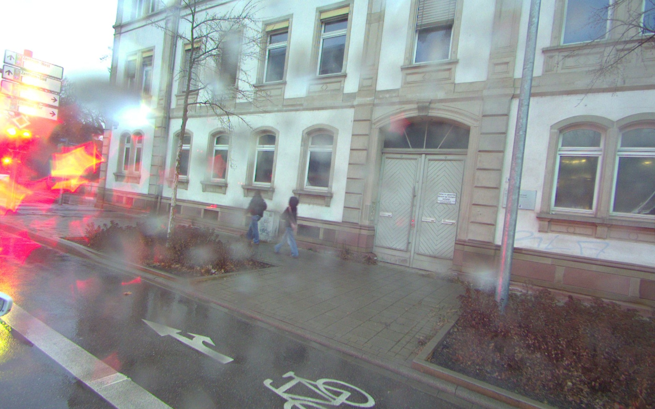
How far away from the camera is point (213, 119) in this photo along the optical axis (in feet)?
45.0

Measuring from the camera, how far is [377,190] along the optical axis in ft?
33.4

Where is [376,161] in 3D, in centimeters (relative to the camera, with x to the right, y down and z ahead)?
(140, -149, 990)

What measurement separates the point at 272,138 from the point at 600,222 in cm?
981

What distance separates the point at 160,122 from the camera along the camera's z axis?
15179 mm

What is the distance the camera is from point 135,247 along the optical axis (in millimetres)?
6929

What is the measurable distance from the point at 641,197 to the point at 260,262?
8.23 metres

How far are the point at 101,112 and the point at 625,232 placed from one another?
1858cm

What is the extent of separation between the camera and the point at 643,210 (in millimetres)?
6871

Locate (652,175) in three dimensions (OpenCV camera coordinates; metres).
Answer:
(6.58, -0.75, 6.85)

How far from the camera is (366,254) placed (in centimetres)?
982

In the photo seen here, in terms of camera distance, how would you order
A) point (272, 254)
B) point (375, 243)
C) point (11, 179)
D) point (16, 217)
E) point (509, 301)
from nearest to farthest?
1. point (509, 301)
2. point (272, 254)
3. point (375, 243)
4. point (16, 217)
5. point (11, 179)

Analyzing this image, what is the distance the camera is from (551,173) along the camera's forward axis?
7.57 m

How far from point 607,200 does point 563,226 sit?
92 cm

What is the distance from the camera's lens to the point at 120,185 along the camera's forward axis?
1691 cm

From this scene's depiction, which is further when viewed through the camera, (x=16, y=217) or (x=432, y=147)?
(x=16, y=217)

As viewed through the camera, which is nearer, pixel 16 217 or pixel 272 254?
pixel 272 254

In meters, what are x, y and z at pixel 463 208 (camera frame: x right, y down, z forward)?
(3.40, -0.13, 8.50)

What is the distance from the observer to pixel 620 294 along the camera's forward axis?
6800 mm

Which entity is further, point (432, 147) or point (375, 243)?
point (375, 243)

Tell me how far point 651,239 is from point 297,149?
916 cm

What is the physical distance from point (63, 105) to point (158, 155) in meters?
4.09

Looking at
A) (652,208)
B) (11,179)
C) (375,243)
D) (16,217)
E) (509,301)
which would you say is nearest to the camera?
(509,301)
